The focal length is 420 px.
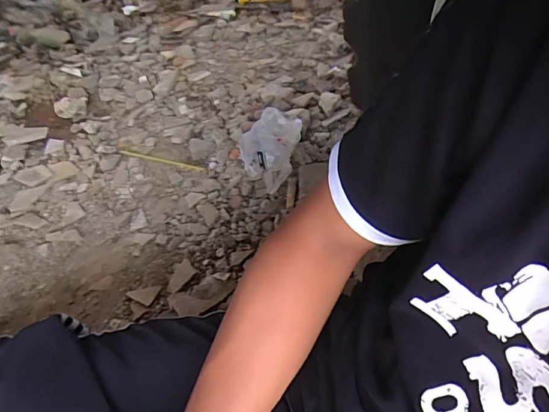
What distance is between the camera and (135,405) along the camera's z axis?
417 mm

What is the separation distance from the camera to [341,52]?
1206 millimetres

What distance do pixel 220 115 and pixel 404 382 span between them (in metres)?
0.883

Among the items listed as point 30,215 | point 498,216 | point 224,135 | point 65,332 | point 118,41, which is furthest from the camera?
point 118,41

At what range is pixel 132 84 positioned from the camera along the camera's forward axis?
1.188 m

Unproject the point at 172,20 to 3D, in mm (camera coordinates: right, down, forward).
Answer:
(-326, -593, 1369)

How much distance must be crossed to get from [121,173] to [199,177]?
182 millimetres

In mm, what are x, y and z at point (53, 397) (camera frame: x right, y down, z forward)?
(-232, 201, 452)

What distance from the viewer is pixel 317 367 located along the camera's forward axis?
0.359 m

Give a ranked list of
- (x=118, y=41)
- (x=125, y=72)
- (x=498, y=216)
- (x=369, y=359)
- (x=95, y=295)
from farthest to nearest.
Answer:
(x=118, y=41) > (x=125, y=72) > (x=95, y=295) > (x=369, y=359) > (x=498, y=216)

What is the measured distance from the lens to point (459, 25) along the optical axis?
0.704ft

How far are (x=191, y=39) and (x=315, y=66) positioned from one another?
0.398 m

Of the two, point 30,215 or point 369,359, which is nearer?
point 369,359

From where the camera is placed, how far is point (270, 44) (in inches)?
50.42

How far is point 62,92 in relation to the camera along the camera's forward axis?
1211mm

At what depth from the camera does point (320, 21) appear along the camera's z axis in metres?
1.353

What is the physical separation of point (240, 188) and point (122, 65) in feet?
2.026

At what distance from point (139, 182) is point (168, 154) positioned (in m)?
0.100

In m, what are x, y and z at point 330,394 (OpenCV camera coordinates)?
(0.044, 0.148, 0.333)

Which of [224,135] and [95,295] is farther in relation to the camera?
[224,135]

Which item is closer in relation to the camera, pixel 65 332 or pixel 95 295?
pixel 65 332

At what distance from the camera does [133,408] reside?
416mm

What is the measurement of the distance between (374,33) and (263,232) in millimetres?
411
